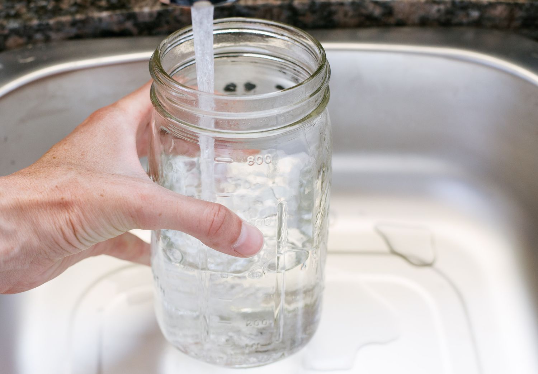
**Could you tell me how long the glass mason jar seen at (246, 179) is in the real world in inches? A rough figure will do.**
7 inches

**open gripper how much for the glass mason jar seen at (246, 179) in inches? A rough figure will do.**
3 inches

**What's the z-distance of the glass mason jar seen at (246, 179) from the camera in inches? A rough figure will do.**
16 inches

